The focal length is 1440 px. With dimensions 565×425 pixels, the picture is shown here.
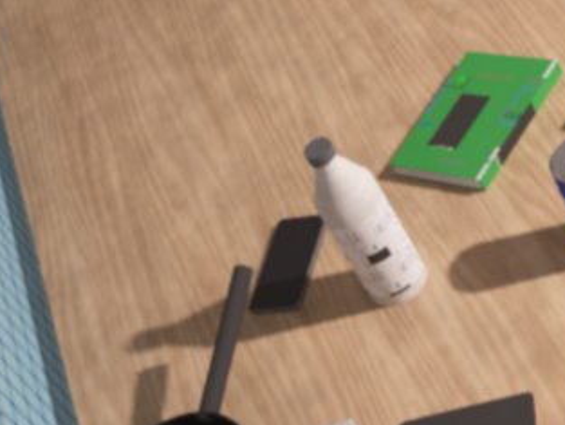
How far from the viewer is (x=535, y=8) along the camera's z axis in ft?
5.826

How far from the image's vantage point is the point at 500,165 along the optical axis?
1.609 m

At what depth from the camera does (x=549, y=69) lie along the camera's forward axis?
1.656m

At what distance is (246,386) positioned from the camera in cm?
155.7

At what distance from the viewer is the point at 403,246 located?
1.503 metres

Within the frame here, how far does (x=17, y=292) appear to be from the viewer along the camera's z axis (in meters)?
1.853

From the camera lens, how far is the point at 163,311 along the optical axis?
1.702 metres

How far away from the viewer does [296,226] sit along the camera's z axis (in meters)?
1.685
